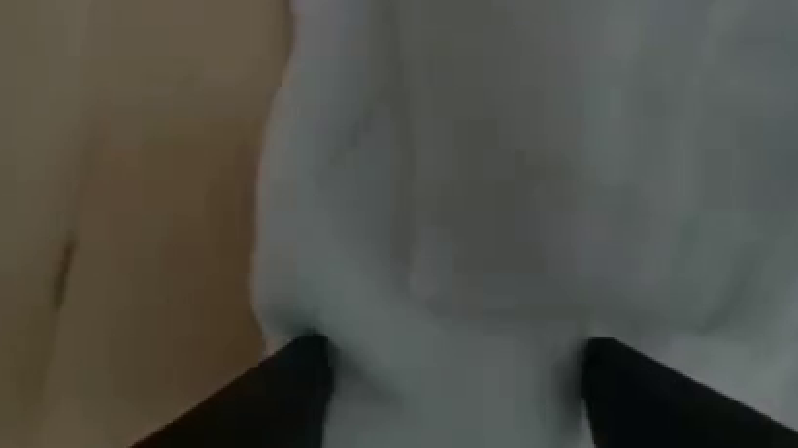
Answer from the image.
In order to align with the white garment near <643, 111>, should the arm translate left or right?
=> Right, I think.
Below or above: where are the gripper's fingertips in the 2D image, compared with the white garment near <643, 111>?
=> The gripper's fingertips appear below the white garment near <643, 111> in the 2D image.
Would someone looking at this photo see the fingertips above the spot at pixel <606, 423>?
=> Yes.
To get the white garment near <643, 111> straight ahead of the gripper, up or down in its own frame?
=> Move the gripper up.
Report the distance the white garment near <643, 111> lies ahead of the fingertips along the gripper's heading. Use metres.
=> 0.016 metres along the approach axis.
